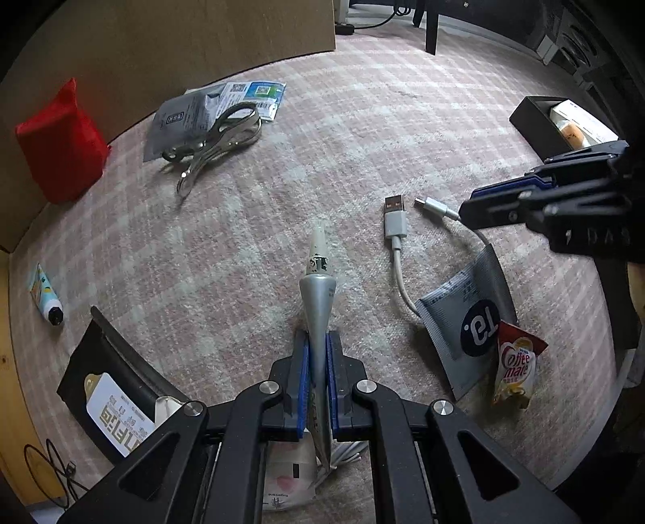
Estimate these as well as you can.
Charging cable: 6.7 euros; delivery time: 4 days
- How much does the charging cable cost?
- 6.7 euros
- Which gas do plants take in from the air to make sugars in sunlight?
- Carbon dioxide
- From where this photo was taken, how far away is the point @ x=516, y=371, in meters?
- The camera's distance to the point @ x=516, y=371 comes out to 0.109 m.
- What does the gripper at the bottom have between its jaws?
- A silvery-grey pen-like tube
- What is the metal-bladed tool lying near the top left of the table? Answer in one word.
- Scissors
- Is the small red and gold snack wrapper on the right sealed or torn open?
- It looks sealed.
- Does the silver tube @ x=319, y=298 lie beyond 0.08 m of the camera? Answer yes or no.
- Yes.
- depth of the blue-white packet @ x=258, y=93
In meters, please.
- Judging by eye, the blue-white packet @ x=258, y=93 is 0.162 m from the camera.
